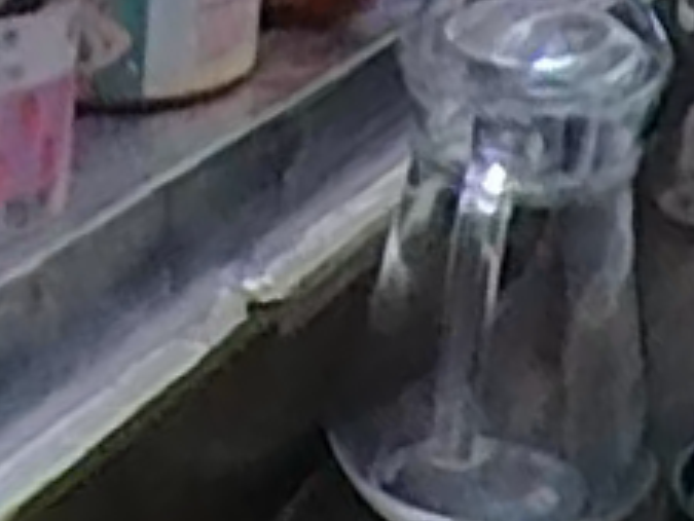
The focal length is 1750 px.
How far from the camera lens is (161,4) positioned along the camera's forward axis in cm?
63.3

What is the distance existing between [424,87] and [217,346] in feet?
0.397

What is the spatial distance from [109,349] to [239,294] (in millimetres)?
79

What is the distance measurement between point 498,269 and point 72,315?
0.148 meters

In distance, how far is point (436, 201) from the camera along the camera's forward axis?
686mm

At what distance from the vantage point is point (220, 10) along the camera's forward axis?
661 millimetres

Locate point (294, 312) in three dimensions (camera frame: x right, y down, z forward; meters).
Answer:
(-0.020, 0.020, 0.674)

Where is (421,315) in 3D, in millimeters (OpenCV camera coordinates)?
(30, 22, 709)

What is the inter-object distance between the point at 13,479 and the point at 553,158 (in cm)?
21.5

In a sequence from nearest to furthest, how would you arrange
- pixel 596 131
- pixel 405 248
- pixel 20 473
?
pixel 20 473 → pixel 596 131 → pixel 405 248

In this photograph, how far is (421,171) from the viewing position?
0.669 metres

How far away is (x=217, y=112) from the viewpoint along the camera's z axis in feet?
2.186

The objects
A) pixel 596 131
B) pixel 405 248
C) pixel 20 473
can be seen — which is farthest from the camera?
pixel 405 248

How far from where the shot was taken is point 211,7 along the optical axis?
2.148 feet

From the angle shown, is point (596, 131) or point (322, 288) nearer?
point (596, 131)

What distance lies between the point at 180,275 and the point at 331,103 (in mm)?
116

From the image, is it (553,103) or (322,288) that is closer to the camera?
(553,103)

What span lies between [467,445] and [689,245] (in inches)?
11.42

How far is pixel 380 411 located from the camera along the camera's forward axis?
0.714 metres

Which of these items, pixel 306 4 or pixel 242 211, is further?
pixel 306 4

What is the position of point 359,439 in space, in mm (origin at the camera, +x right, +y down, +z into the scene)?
(5, 72, 714)

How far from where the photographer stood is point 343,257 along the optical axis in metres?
0.711

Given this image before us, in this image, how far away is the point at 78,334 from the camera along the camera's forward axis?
0.574 m
